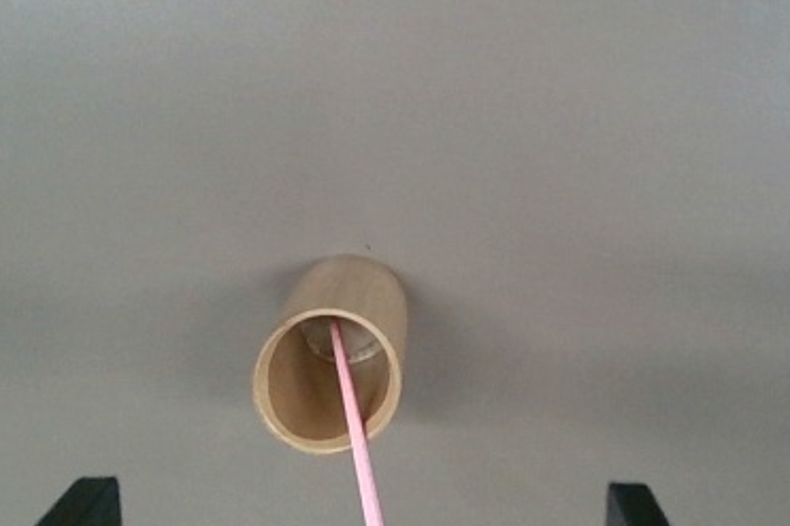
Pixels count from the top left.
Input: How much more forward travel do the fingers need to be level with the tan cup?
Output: Approx. 12.2 inches
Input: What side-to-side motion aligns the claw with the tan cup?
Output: 2.4 inches left
